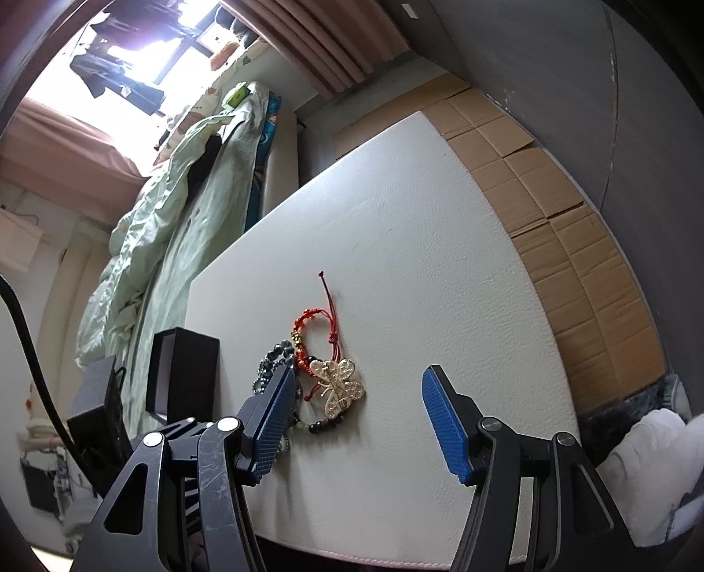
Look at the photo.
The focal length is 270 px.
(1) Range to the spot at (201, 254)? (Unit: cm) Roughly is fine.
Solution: Its depth is about 47 centimetres.
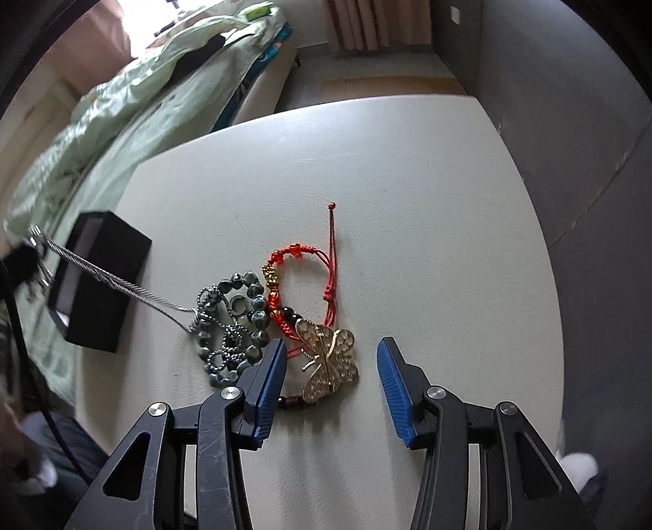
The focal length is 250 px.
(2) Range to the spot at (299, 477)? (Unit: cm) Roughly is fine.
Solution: Its depth is about 10 centimetres.
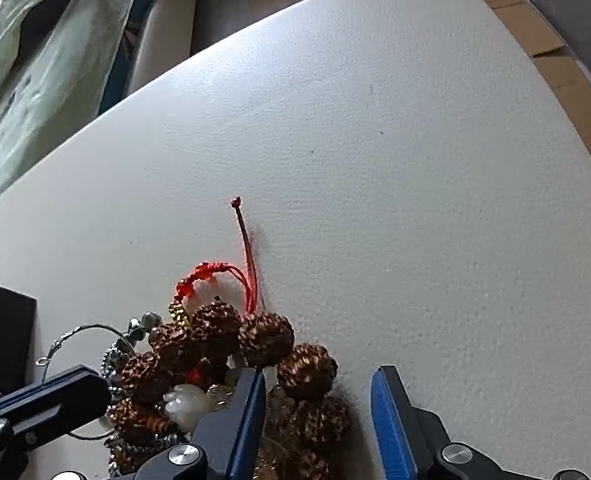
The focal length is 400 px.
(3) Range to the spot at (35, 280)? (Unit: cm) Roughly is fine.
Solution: Its depth is about 24 centimetres.
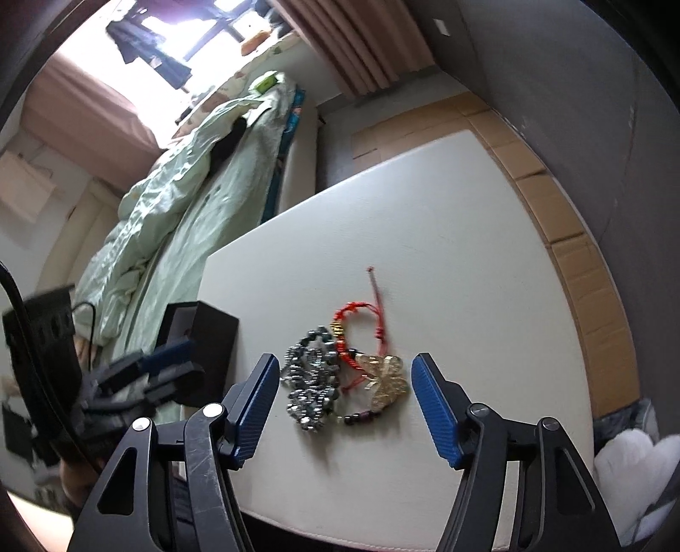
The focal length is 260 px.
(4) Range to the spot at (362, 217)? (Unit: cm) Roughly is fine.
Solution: Its depth is about 25 centimetres.
